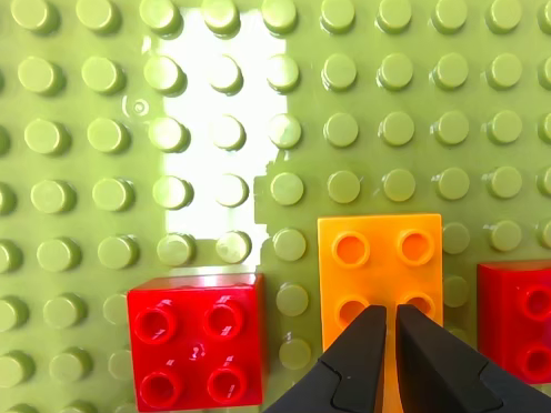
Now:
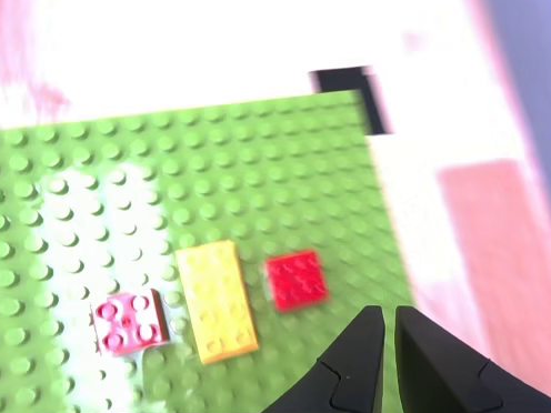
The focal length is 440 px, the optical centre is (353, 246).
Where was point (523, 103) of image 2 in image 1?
out of view
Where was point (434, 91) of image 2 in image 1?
out of view
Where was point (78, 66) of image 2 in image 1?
out of view
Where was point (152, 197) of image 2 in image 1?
[279, 75]
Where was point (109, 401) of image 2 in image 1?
out of view
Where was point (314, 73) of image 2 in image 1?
out of view
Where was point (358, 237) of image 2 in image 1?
out of view
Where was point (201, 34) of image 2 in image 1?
out of view
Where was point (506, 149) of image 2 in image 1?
out of view
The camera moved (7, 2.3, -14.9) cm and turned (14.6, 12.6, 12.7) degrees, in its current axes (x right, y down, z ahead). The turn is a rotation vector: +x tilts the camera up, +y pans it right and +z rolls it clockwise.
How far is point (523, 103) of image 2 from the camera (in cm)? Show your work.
In image 1: out of view, so can't triangulate
Depth by eye: about 40.2 cm
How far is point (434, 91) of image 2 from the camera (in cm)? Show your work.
In image 1: out of view, so can't triangulate
Depth by eye: about 34.5 cm
